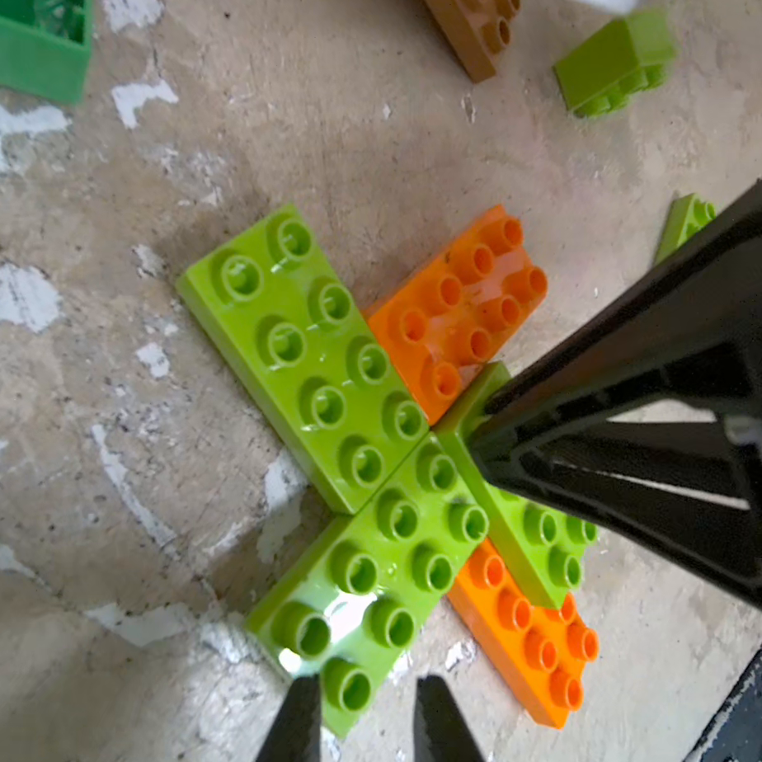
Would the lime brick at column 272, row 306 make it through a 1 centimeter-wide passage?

No

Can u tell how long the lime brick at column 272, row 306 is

The length of the lime brick at column 272, row 306 is about 2.4 inches.

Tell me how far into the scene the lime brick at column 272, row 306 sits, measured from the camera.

The distance from the camera to the lime brick at column 272, row 306 is 4.9 inches.

